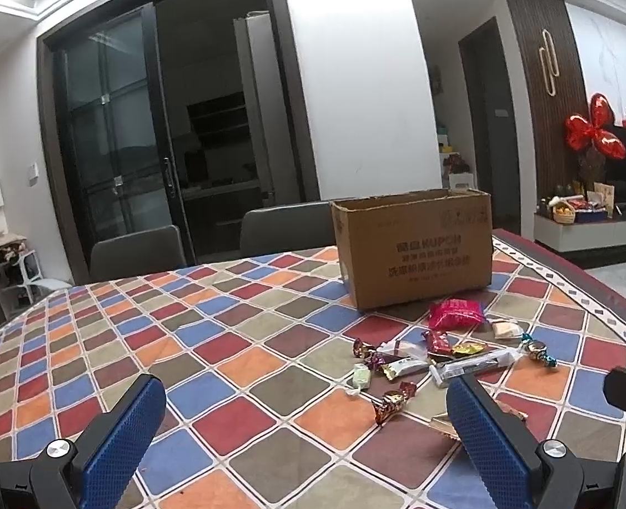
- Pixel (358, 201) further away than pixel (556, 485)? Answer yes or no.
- Yes.
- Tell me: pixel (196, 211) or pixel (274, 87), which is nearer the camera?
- Pixel (274, 87).
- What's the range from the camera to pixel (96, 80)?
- 4.9 feet.
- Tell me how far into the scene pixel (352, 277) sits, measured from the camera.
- 1.6 feet.
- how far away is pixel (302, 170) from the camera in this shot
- 5.0 feet.
